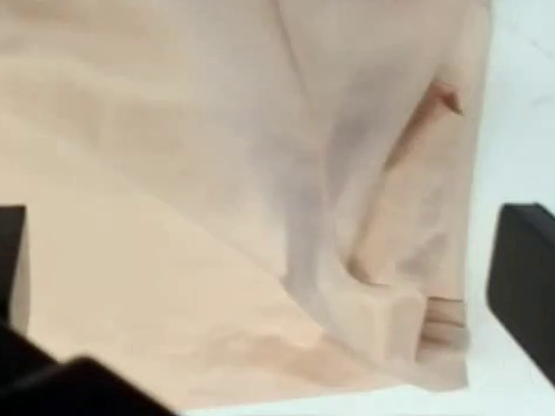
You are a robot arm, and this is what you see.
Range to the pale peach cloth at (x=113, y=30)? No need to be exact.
24 cm
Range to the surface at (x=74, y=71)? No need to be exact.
25 cm
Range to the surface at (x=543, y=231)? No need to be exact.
16 cm
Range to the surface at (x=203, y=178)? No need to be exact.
27 cm
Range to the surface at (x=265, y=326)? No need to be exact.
32 cm
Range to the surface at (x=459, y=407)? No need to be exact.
35 cm
